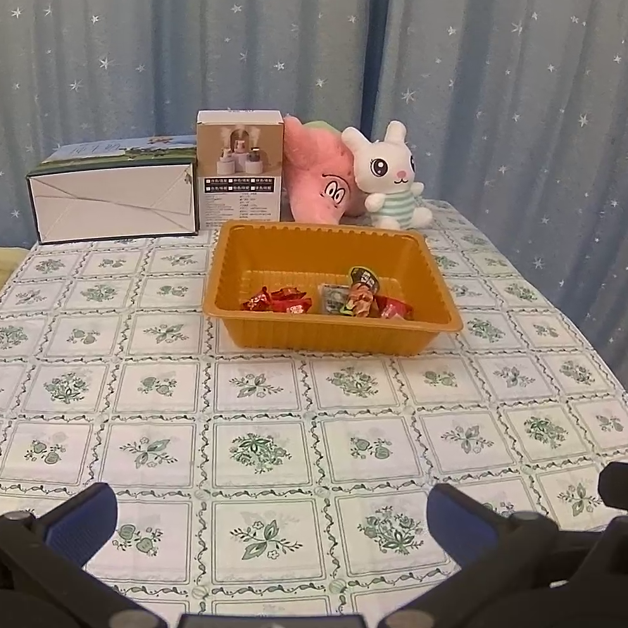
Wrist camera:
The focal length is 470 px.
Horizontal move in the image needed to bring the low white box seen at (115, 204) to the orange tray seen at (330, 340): right.
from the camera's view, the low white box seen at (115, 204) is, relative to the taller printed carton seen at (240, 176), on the left.
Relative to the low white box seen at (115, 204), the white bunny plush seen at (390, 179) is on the right in the image.
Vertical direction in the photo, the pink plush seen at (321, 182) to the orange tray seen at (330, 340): down.
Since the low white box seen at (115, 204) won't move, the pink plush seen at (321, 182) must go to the left in the image to meet it.
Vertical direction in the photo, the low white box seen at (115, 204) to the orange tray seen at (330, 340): down.
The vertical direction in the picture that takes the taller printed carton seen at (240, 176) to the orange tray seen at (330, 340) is down.
